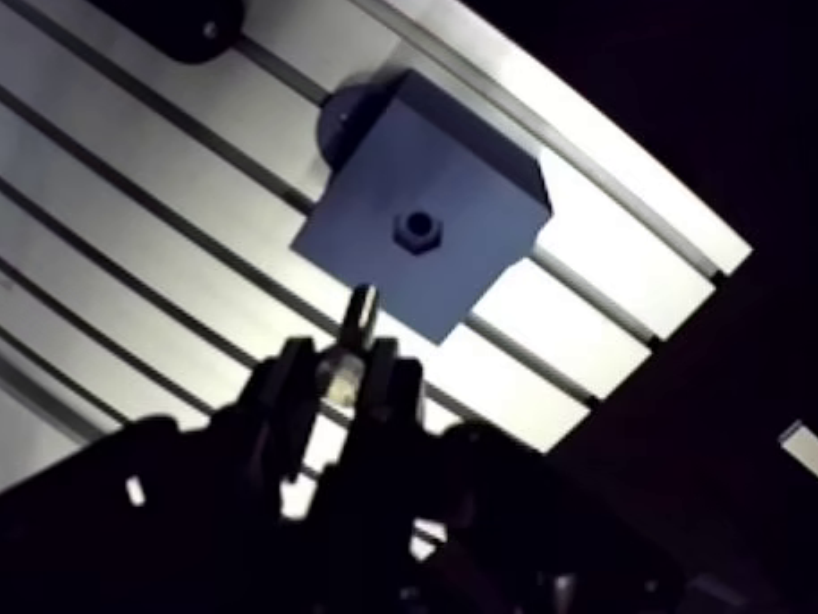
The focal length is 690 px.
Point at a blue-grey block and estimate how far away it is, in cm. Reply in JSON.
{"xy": [432, 169], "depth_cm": 25.0}
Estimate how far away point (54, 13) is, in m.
0.28
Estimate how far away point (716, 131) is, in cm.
121.9
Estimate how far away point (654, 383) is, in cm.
152.4
